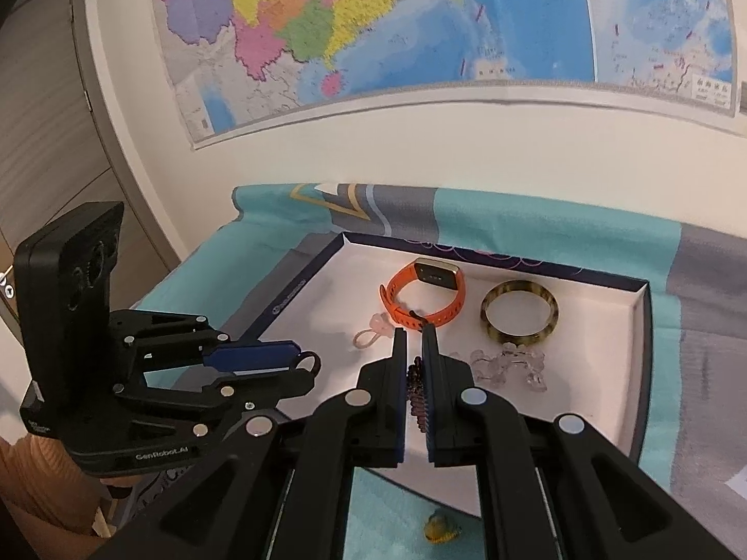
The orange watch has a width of 6.8 centimetres.
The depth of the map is 26.6 centimetres.
